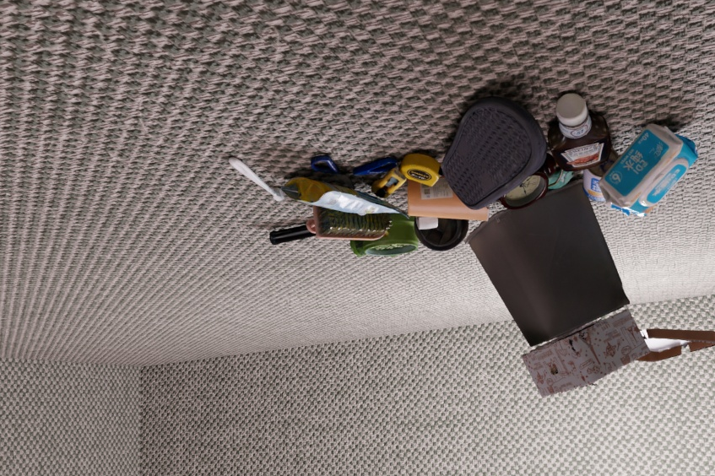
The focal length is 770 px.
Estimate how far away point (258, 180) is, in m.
1.11
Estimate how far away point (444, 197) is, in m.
1.15
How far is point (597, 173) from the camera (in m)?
1.15
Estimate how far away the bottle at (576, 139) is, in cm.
100.8
